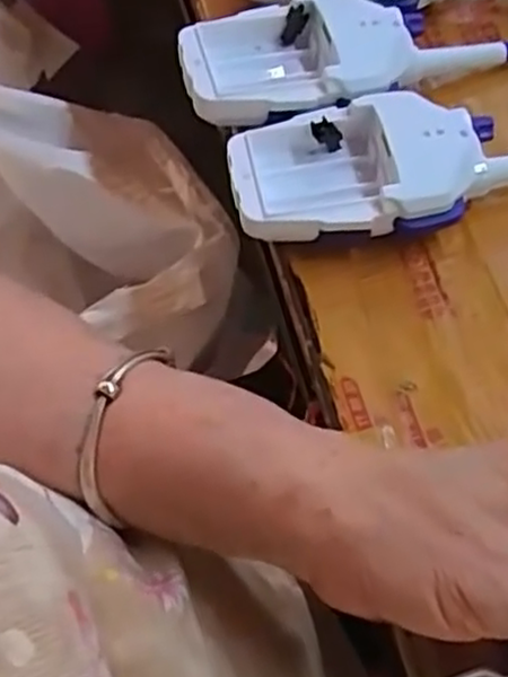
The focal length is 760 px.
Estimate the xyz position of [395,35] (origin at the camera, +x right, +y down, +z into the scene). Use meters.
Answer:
(0.068, -0.145, 0.361)

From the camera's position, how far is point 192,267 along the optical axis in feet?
1.62

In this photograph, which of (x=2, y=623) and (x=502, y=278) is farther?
(x=502, y=278)

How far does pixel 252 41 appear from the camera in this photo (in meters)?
0.37

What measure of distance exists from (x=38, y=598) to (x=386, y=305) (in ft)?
0.66

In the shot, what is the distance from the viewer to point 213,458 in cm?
23.8

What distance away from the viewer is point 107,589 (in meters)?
0.24

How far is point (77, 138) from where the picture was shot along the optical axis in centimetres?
62.7

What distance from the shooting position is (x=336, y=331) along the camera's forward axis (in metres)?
0.32

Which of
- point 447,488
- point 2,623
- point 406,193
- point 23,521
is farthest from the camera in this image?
point 406,193

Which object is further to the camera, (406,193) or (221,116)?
(221,116)

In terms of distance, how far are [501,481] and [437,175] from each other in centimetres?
15.0

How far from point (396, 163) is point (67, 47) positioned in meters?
0.68

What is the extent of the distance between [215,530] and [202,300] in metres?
0.26

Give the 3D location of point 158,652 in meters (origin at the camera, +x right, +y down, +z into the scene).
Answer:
(-0.028, 0.095, 0.233)

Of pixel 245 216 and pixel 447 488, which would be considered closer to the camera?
pixel 447 488

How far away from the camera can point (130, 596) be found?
0.796 feet

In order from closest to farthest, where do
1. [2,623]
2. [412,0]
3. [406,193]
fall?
1. [2,623]
2. [406,193]
3. [412,0]

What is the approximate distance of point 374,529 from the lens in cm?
21.1

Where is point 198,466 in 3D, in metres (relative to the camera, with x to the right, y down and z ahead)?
(-0.017, 0.040, 0.240)

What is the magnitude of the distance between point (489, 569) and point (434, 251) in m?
0.17

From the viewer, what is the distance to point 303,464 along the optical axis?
0.23m

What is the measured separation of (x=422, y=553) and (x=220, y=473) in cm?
6.7
